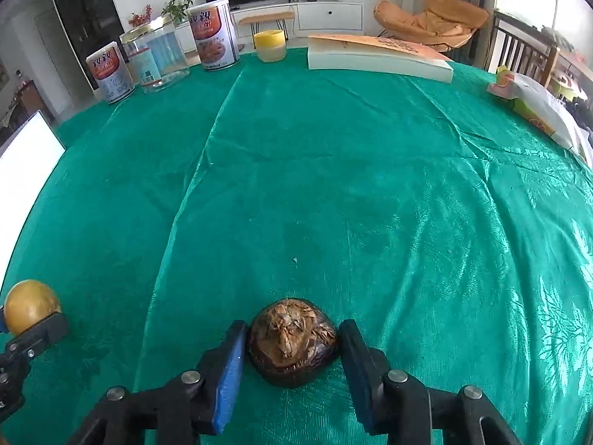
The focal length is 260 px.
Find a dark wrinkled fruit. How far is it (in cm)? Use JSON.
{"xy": [291, 336], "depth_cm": 10.1}
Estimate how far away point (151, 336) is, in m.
0.133
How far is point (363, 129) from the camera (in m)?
0.201
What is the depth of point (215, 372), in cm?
7.9
